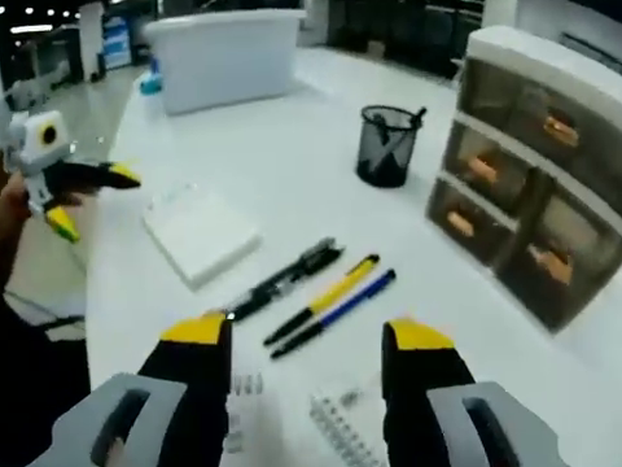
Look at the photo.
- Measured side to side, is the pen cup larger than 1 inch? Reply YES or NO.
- YES
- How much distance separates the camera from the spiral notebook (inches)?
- 5.3 inches
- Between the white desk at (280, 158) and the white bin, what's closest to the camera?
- the white desk
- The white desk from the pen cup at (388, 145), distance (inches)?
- 7.0 inches
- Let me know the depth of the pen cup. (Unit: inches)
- 13.5 inches
